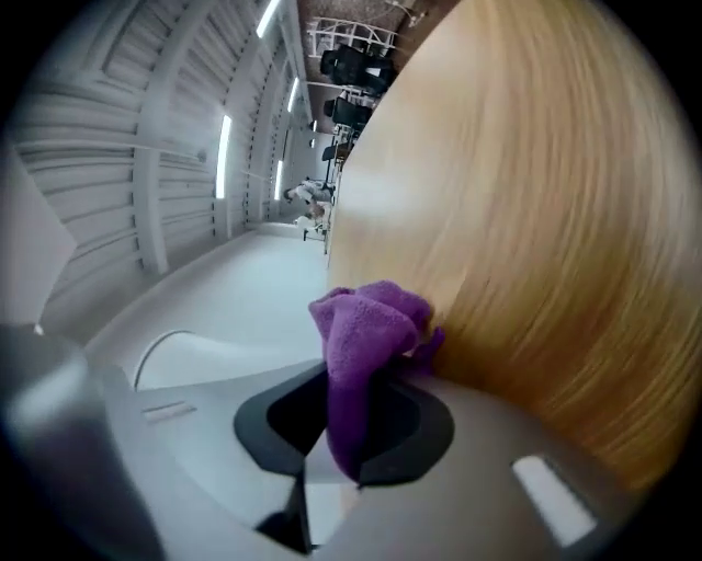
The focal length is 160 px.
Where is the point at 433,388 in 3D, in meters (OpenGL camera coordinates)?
(0.040, -0.052, -0.066)

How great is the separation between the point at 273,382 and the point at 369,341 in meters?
0.053

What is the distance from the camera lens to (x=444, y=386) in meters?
0.067

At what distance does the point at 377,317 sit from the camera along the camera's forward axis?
89 mm

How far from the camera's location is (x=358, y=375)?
0.081 m

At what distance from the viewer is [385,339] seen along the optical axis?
0.280ft

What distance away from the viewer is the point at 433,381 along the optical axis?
0.072 m

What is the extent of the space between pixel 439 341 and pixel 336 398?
78 millimetres

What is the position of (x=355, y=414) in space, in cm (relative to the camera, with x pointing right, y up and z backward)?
(0.3, -7.9, -8.1)

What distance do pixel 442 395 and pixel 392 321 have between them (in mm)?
45

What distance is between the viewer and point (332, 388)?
0.082 meters

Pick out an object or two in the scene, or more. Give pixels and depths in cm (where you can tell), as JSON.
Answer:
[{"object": "cloth", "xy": [371, 321], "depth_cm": 8.8}, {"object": "worktop", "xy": [528, 218]}]

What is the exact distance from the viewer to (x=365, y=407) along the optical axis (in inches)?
3.27

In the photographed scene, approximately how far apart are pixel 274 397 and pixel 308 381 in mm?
19

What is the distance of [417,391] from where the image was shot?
6.6 cm
